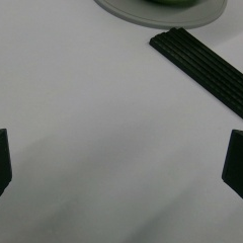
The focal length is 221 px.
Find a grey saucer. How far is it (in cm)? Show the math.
Pixel: (158, 12)
Edges: (113, 15), (221, 15)
Span in pixels = 221 − 113 = 108 px
Actual span ≈ 11.1 cm
Distance from the camera = focal length × actual span / span in pixels = 221 × 11.1 / 108 = 22.7 cm
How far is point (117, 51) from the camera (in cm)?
19.2
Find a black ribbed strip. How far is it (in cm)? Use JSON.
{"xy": [232, 93], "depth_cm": 17.0}
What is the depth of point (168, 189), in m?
0.131
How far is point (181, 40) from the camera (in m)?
0.199
